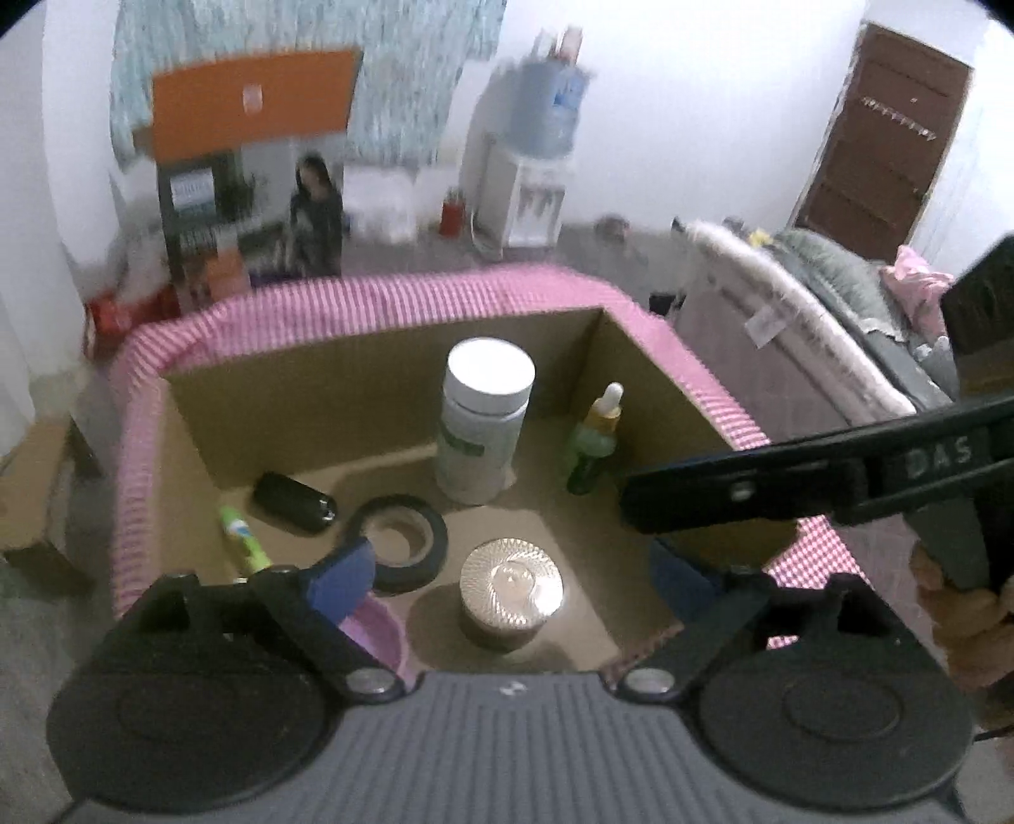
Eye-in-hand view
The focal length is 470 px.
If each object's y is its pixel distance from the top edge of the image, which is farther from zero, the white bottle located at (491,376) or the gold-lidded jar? the gold-lidded jar
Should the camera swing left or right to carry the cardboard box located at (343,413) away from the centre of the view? right
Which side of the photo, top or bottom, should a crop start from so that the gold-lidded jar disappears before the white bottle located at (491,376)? bottom
